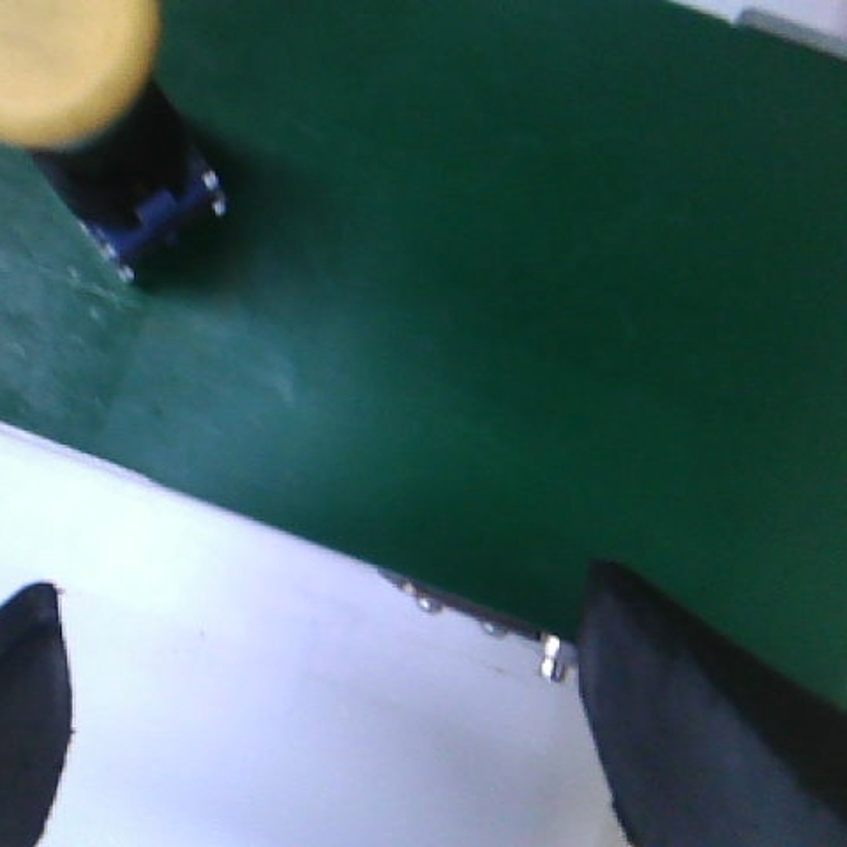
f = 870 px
[request] which way in the cam pic up or down so the jaws face the yellow button near <36, 74>
[reply] Up.
[request] How far past the fingertips, in the pointing direction, is the yellow button near <36, 74>?
[reply] 4.0 centimetres.
[request] I'm aiming for the yellow button near <36, 74>: left or right from here?
[reply] Left.
